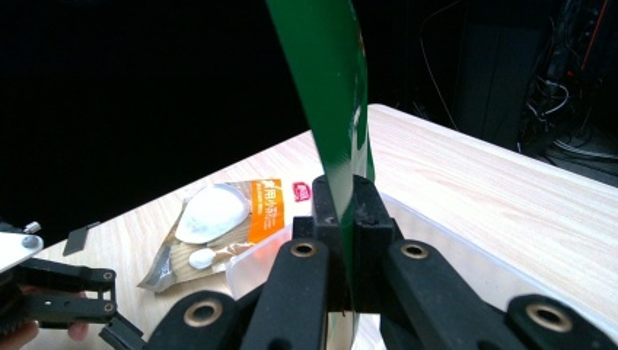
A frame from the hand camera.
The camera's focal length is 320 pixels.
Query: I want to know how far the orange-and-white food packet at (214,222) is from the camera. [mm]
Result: 349mm, roughly.
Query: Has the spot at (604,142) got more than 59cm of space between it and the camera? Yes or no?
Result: yes
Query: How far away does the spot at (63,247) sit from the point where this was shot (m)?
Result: Around 0.390m.
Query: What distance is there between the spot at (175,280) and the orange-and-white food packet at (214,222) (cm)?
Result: 7.2cm
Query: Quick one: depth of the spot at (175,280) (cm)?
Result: Depth: 30.2cm.
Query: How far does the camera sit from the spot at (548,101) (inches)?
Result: The spot at (548,101) sits about 52.0in away.
